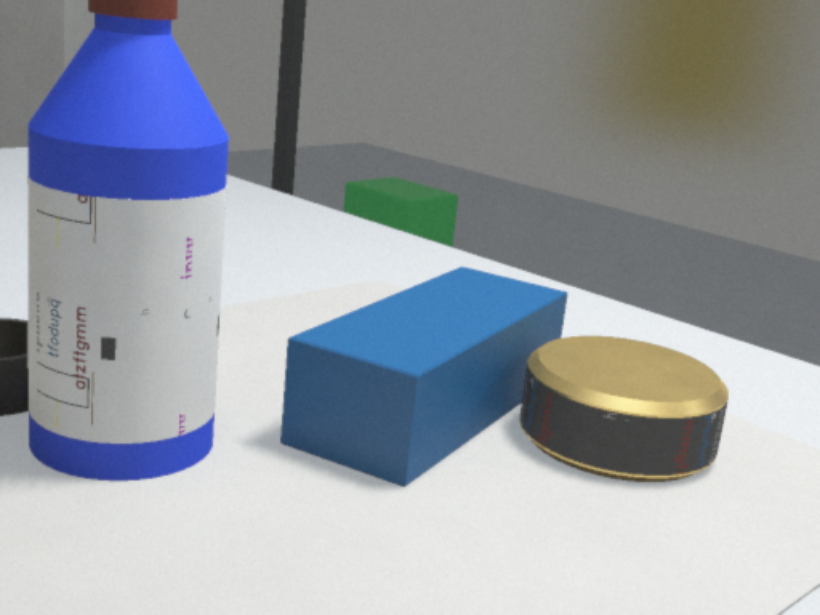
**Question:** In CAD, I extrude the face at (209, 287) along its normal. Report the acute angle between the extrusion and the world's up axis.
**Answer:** approx. 90°

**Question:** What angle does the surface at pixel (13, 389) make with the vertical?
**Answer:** approx. 3°

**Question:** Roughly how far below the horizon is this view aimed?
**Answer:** approx. 18°

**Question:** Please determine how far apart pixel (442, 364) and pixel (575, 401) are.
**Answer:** approx. 0.058 m

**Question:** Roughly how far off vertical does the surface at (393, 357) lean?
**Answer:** approx. 89°

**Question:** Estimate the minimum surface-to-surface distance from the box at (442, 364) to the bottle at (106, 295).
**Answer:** approx. 0.026 m

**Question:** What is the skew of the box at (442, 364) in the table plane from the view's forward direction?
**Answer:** approx. 28°

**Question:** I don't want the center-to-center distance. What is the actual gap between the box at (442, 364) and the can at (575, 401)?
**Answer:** approx. 0.006 m

